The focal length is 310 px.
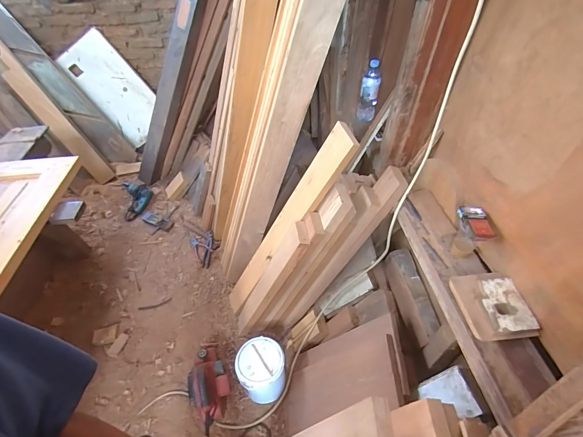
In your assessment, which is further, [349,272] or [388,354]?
[349,272]

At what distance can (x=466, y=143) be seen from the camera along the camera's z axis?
31.85 inches

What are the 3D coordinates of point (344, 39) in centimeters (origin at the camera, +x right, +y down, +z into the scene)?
(21.6, -72.6, 124.6)

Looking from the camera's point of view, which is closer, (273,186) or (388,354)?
(388,354)

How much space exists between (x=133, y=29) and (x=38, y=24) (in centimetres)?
43.9

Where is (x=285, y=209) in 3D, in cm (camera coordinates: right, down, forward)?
(-2.3, -3.3, 110.0)

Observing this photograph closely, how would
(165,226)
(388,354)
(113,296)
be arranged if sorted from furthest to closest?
(165,226) > (113,296) > (388,354)

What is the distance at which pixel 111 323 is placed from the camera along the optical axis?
1.41 metres

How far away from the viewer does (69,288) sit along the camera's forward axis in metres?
1.48

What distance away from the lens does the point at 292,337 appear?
1.38m

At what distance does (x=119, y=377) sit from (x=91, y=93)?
1551 mm

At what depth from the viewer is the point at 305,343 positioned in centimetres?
128.6

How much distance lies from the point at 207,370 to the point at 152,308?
1.615ft

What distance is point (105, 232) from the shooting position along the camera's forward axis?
67.57 inches

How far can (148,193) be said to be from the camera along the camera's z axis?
1858 millimetres

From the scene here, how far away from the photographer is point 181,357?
1.32 meters

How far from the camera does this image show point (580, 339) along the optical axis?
1.756 feet

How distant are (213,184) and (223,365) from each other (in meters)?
0.89

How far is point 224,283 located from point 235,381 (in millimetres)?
455

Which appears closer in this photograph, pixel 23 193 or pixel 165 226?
pixel 23 193

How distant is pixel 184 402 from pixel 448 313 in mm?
1048

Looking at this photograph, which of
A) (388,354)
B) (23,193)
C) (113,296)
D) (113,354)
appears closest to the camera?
(388,354)

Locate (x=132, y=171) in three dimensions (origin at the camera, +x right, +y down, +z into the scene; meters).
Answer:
(-1.037, -0.304, 2.009)
